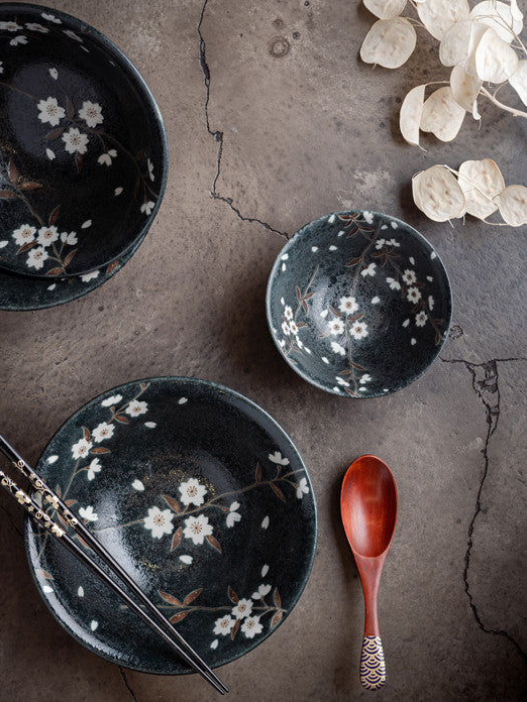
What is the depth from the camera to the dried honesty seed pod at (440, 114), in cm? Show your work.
Edge pixels: (448, 86), (425, 132)
Actual size parallel to the image plane ≈ 3.7 cm
Size in the image = √((448 − 425)² + (132 − 86)²) = 51 px
Focal length ≈ 1140 px
Depth = focal length × actual size / size in the image = 1140 × 3.7 / 51 = 82.7 cm
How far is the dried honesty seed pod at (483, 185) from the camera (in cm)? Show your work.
Edge pixels: (483, 159), (483, 220)
Actual size parallel to the image plane ≈ 4.4 cm
Size in the image = 220 − 159 = 61 px
Depth = focal length × actual size / size in the image = 1140 × 4.4 / 61 = 82.2 cm
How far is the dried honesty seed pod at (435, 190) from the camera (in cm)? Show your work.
Edge pixels: (438, 165), (438, 222)
Actual size parallel to the image plane ≈ 4.1 cm
Size in the image = 222 − 165 = 57 px
Depth = focal length × actual size / size in the image = 1140 × 4.1 / 57 = 82.0 cm
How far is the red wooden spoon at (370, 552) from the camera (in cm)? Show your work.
Edge pixels: (368, 454), (368, 689)
Actual size parallel to the image plane ≈ 16.5 cm
Size in the image = 689 − 454 = 235 px
Depth = focal length × actual size / size in the image = 1140 × 16.5 / 235 = 80.0 cm
